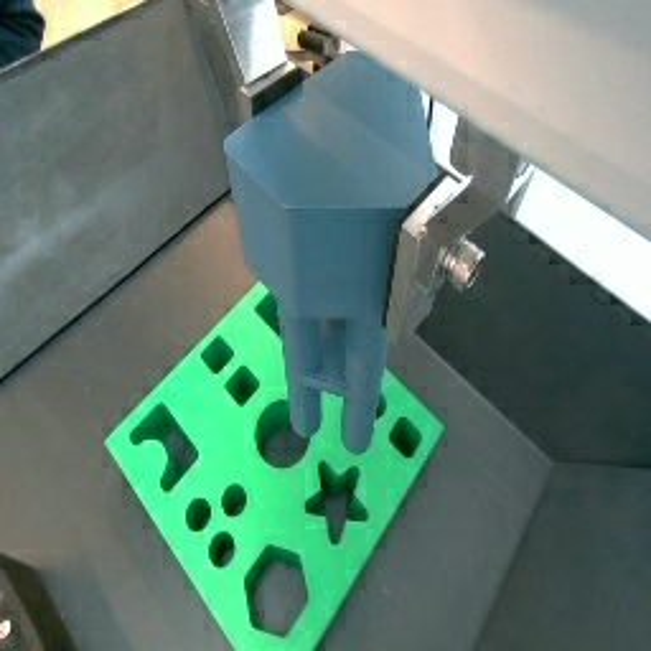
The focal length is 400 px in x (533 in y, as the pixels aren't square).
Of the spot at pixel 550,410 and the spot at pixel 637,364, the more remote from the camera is the spot at pixel 550,410.
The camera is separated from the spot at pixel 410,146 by 0.131 m.
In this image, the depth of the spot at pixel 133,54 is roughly 0.513 m.
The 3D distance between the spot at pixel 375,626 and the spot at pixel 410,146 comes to 0.337 m.
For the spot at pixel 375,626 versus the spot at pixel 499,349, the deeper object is the spot at pixel 499,349.
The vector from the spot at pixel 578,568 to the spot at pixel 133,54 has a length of 0.652 m.
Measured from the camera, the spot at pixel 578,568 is 0.339 m away.
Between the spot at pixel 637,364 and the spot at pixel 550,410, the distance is 0.093 m.
